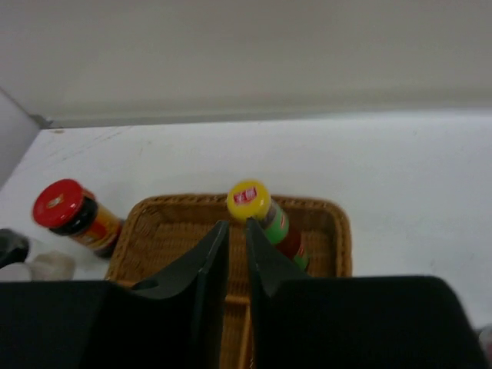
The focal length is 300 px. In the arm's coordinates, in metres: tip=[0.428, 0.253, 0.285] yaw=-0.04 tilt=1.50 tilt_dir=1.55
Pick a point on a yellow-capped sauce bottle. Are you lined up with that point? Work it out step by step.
Yellow-capped sauce bottle: at (250, 200)
Where the gripper would land if it went straight down: (293, 328)
Gap right in the picture ≈ -0.006 m
Gap up in the picture ≈ 0.053 m
Picture right, in the arm's axes = (cos(yaw), sin(yaw)) = (cos(-0.04), sin(-0.04)) = (0.999, -0.040)
Picture up, in the arm's axes = (-sin(yaw), cos(yaw)) = (0.040, 0.999)
Move = gap right · picture right + gap up · picture up = -0.006 · (0.999, -0.040) + 0.053 · (0.040, 0.999) = (-0.004, 0.053) m
Target = tip + move = (0.428, 0.253) + (-0.004, 0.053) = (0.424, 0.306) m
Distance to move = √((-0.004)² + 0.053²) = 0.053 m
Lined up (within 0.02 m)? 0.053 ≥ 0.02, so no
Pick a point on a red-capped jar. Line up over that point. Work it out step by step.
Red-capped jar: at (67, 209)
Where the gripper would land if it went straight down: (293, 328)
Gap right in the picture ≈ -0.239 m
Gap up in the picture ≈ 0.114 m
Picture right, in the arm's axes = (cos(yaw), sin(yaw)) = (cos(-0.04), sin(-0.04)) = (0.999, -0.040)
Picture up, in the arm's axes = (-sin(yaw), cos(yaw)) = (0.040, 0.999)
Move = gap right · picture right + gap up · picture up = -0.239 · (0.999, -0.040) + 0.114 · (0.040, 0.999) = (-0.234, 0.123) m
Target = tip + move = (0.428, 0.253) + (-0.234, 0.123) = (0.194, 0.376) m
Distance to move = √((-0.234)² + 0.123²) = 0.264 m
Lined up already (within 0.02 m)? 0.264 ≥ 0.02, so no
